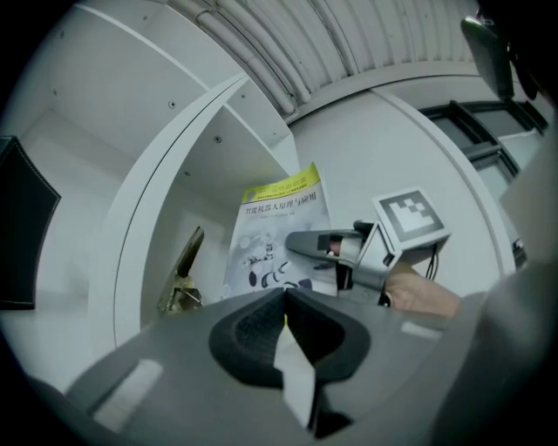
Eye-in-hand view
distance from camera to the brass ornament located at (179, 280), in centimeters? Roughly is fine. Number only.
13

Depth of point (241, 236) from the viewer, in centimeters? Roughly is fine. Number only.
25

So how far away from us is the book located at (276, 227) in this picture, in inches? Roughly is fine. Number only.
9

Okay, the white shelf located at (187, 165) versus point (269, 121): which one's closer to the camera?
white shelf located at (187, 165)

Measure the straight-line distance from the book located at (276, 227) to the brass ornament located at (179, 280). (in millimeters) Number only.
165

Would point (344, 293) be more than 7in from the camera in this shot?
no

